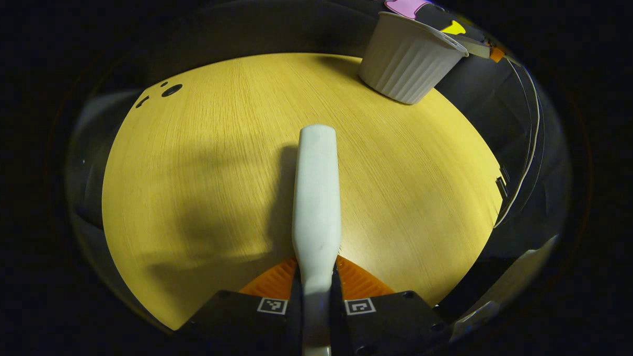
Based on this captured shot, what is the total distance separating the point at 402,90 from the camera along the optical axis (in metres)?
0.21

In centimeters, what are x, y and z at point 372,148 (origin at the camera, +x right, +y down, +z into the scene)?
(6.0, -3.6, 16.8)

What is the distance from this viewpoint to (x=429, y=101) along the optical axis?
293mm

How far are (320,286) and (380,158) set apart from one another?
0.468 feet

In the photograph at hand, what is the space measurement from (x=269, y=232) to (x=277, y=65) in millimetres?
288

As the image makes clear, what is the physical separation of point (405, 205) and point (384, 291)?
0.10m

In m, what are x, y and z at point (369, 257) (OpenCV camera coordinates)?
(0.043, 0.073, 0.116)

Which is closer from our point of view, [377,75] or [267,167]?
[267,167]

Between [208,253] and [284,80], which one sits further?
[284,80]

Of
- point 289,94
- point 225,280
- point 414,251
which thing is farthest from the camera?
point 289,94

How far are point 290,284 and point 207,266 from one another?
0.07 metres

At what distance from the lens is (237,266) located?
0.310 feet

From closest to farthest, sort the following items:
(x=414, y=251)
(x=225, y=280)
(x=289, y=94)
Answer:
(x=225, y=280) < (x=414, y=251) < (x=289, y=94)

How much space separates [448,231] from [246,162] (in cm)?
23.3

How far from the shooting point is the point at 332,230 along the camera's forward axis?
0.10m

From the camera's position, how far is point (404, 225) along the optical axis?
0.444 ft

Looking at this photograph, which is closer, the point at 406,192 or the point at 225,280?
the point at 225,280

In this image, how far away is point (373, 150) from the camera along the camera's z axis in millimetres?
167

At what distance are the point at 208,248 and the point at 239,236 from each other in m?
0.03

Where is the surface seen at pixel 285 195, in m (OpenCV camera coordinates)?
(-0.024, 0.015, 0.126)

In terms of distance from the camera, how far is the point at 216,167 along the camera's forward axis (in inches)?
4.81

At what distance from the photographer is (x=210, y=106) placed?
0.15m

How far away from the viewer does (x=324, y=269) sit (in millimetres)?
90
